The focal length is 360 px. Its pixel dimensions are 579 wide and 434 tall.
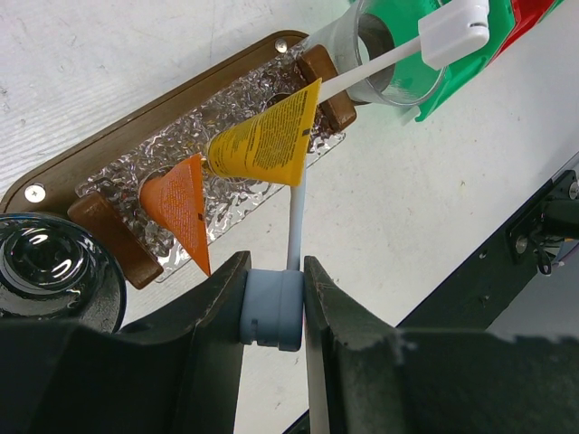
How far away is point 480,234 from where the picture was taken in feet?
1.708

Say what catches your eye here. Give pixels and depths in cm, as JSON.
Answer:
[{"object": "slim white toothbrush", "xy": [295, 225], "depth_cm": 15.3}]

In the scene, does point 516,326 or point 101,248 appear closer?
point 101,248

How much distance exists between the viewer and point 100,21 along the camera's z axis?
10.40 inches

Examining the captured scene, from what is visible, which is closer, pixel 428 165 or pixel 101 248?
pixel 101 248

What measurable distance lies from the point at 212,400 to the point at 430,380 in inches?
2.55

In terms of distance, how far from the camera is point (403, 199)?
0.436 m

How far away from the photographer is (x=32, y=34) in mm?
246

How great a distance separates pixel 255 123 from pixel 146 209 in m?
0.081

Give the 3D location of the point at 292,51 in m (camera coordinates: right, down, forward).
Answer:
(0.003, -0.114, 0.240)

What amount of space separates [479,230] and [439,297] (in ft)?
0.392

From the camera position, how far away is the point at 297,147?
152mm

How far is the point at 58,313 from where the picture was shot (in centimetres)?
21.2

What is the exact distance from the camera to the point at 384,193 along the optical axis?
42.0 centimetres

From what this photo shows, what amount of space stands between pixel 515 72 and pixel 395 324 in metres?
0.395

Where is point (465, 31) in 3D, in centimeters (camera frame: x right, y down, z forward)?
(8.9, -9.5, 17.7)

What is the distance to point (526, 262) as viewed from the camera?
58.4cm

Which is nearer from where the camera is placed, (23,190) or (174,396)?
(174,396)
